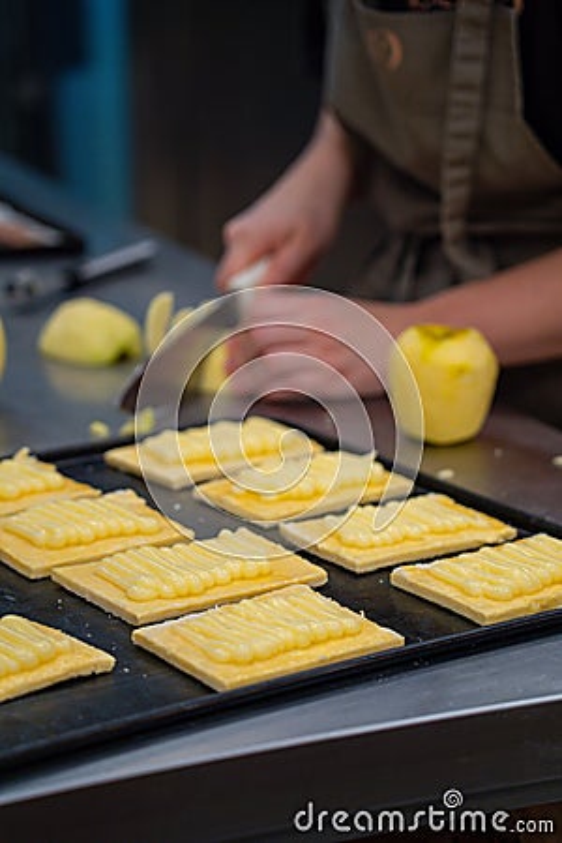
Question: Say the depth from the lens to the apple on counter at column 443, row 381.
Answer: The camera is 152.7 centimetres from the apple on counter at column 443, row 381.

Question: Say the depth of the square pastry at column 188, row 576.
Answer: The camera is 125.6 centimetres from the square pastry at column 188, row 576.

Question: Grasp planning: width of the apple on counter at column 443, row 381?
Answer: Just about 6.9 centimetres.

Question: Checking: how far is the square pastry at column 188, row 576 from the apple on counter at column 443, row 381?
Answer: approx 32.8 centimetres

